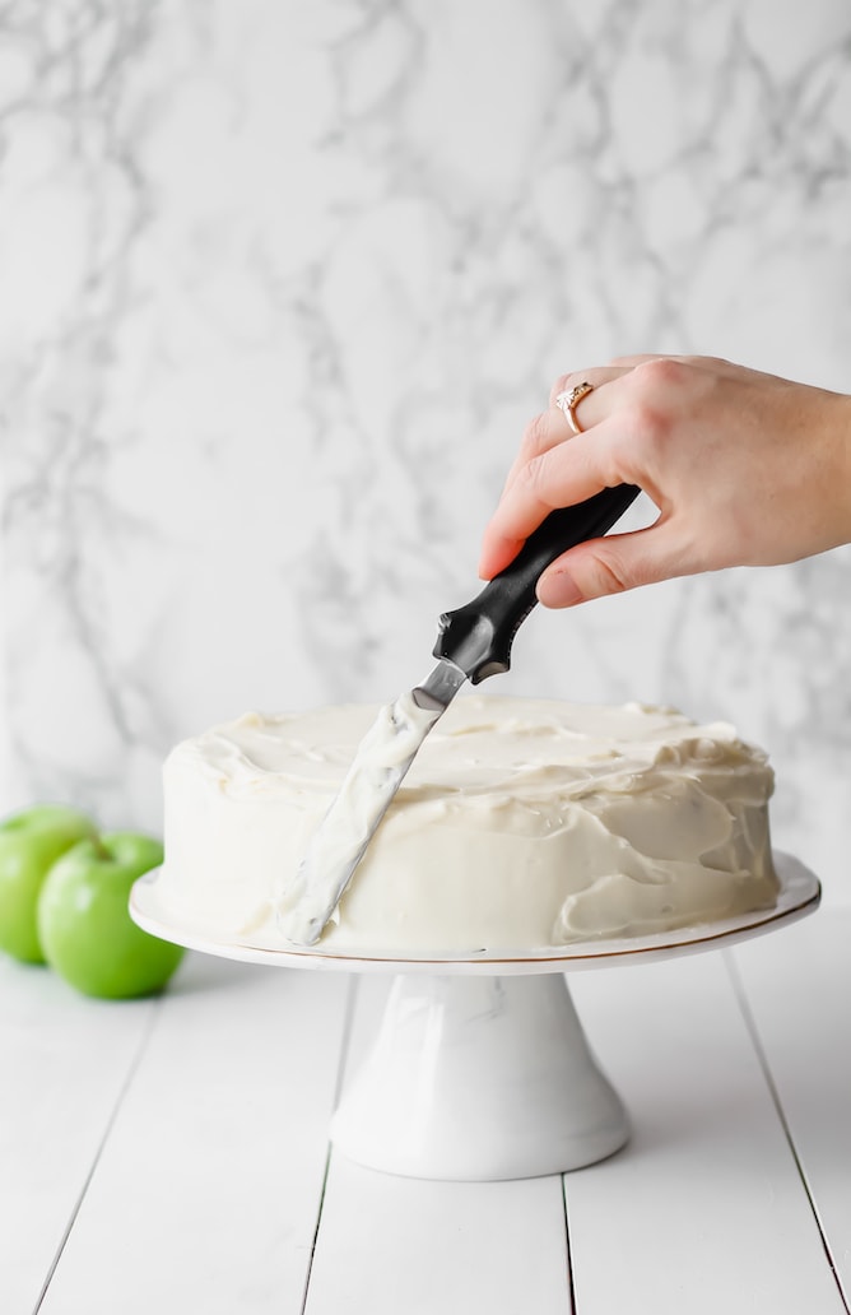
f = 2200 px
Tell me whether the green apple at (103, 919) is closer to the camera than the cake at (474, 826).
Answer:
No
Tell me whether the surface at (150, 558) is closer to the camera than the white cake stand at (483, 1044).
Answer:
No
Tell me whether the surface at (145, 730) is closer to the camera than the offset spatula.
Answer:
No
Camera-to-surface at (784, 698) range?
Answer:
About 1.269 m
From where this photo was taken, how far away is the surface at (822, 800)?
Answer:
About 1.278 m
How far is the offset spatula at (423, 705) located from the white cake stand at (483, 1044)?
Answer:
About 0.168 m
